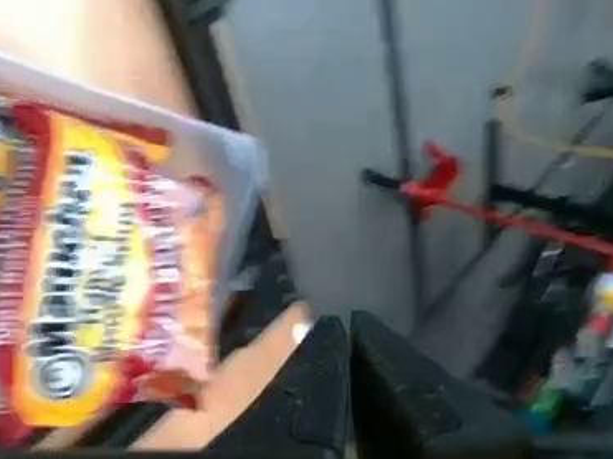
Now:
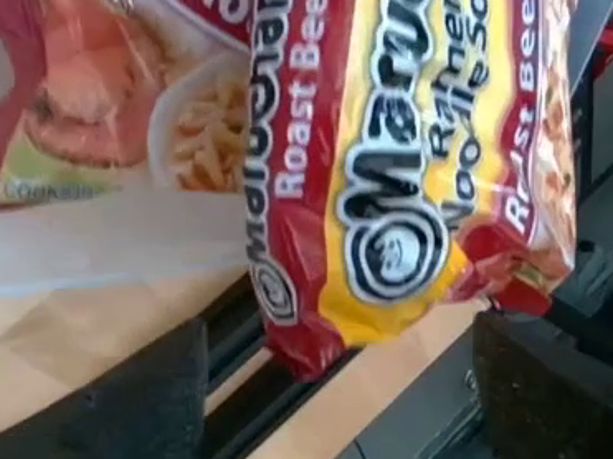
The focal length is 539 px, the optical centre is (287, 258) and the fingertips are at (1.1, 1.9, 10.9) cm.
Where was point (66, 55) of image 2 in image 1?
out of view
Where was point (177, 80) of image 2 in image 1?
out of view
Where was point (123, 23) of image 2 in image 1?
out of view
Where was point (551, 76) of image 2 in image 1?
[185, 273]
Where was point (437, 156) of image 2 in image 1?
[87, 323]
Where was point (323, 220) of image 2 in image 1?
[14, 357]
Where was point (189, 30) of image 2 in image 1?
out of view
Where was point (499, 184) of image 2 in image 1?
[138, 335]
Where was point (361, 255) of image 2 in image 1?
[36, 375]
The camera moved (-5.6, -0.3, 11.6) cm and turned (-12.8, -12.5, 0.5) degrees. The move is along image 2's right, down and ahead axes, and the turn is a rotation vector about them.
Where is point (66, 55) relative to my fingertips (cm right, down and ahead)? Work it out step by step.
Match in image 1: out of view, so can't triangulate
Depth by eye ≈ 10.7 cm
Right of the camera = (x - centre x) · depth / focal length = (66 - 287) · 10.7 / 539 = -4.4 cm
Down from the camera = (y - centre y) · depth / focal length = (55 - 258) · 10.7 / 539 = -4.0 cm
From the fingertips = (right, down, depth) - fingertips = (-4.4, -4.0, 10.7) - (1.1, 1.9, 10.9) = (-5.5, -5.9, -0.2) cm
Would closing now pinch that exact spot? no
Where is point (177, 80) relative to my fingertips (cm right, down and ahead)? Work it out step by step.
Match in image 1: out of view, so can't triangulate
Depth by eye ≈ 11.1 cm
Right of the camera = (x - centre x) · depth / focal length = (177 - 287) · 11.1 / 539 = -2.3 cm
Down from the camera = (y - centre y) · depth / focal length = (80 - 258) · 11.1 / 539 = -3.7 cm
From the fingertips = (right, down, depth) - fingertips = (-2.3, -3.7, 11.1) - (1.1, 1.9, 10.9) = (-3.4, -5.6, 0.2) cm
Would closing now pinch that exact spot? no
